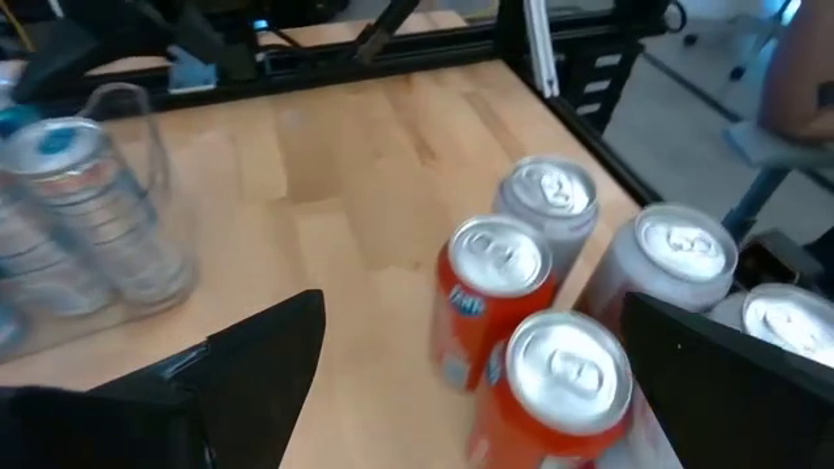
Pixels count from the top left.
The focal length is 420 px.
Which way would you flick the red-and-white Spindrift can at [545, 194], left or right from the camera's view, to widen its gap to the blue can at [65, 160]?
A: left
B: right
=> B: right
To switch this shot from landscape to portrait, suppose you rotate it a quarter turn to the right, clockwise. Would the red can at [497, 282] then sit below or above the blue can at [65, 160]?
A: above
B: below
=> B: below
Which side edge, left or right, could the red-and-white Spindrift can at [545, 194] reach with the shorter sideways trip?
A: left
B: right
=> B: right
